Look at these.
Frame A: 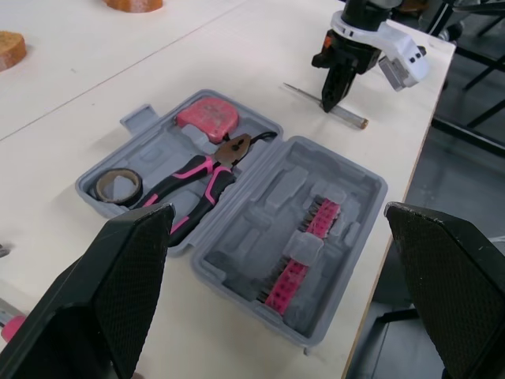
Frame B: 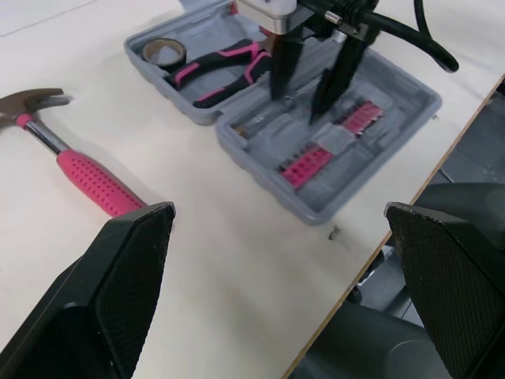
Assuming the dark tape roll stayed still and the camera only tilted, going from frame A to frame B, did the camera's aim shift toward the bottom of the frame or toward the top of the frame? toward the bottom of the frame
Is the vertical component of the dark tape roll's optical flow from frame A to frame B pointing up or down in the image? up
